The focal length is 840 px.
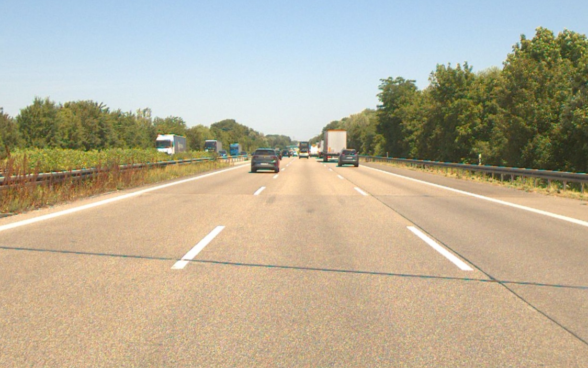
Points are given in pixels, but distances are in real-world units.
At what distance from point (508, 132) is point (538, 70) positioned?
5.54 metres

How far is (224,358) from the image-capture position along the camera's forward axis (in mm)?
6154

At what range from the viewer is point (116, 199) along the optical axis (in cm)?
2451

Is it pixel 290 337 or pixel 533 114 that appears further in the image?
pixel 533 114

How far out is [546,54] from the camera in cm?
5418

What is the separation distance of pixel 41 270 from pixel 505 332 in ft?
19.1

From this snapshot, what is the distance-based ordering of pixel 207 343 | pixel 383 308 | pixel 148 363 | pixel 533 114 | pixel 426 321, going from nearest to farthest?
pixel 148 363, pixel 207 343, pixel 426 321, pixel 383 308, pixel 533 114

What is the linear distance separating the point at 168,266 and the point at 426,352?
204 inches

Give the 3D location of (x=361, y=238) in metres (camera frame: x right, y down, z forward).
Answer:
(1.12, 0.86, 14.01)

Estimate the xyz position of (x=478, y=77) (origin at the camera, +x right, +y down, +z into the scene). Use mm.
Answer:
(17045, -9371, 77115)

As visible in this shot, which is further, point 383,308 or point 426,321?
point 383,308

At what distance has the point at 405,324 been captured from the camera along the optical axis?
24.1ft

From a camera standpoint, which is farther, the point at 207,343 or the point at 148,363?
the point at 207,343

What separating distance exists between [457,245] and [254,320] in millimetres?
6430

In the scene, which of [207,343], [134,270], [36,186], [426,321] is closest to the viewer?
[207,343]

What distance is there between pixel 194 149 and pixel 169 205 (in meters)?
41.0

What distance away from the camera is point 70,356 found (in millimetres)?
6166

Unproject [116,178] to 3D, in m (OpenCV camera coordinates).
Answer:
(-6.46, -0.19, 31.14)

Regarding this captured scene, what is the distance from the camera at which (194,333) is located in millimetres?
6990

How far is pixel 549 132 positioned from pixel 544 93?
2133 mm

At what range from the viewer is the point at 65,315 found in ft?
24.9

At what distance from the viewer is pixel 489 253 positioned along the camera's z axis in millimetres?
12280

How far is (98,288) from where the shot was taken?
9.02 metres
